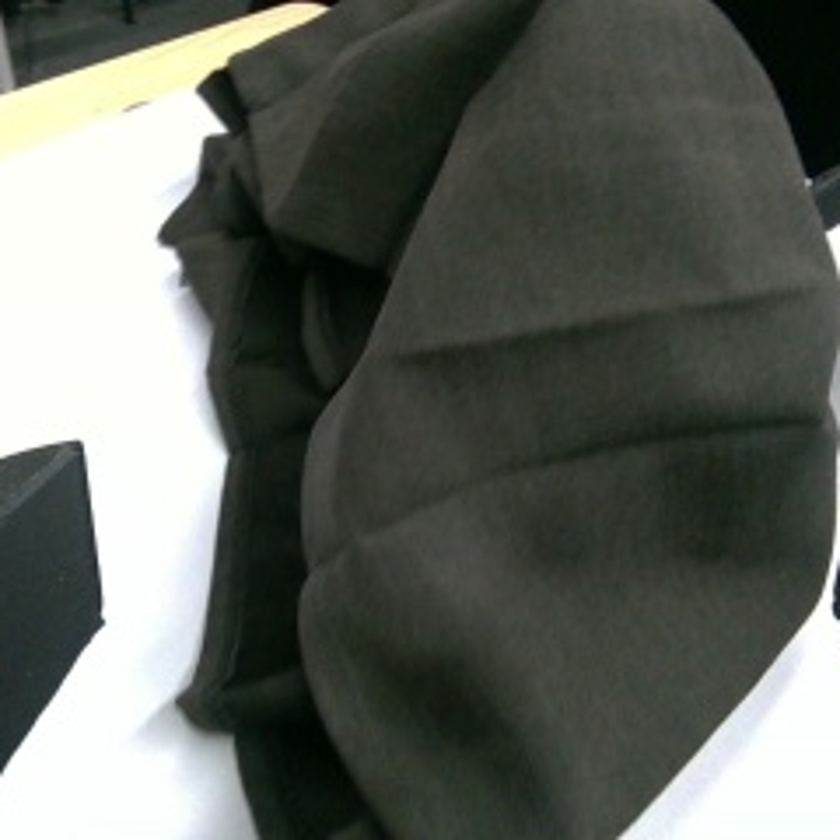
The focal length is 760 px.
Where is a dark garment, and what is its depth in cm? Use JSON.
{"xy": [495, 232], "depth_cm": 18.8}
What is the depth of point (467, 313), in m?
0.186
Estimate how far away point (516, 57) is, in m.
0.195
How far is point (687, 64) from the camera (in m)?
0.195
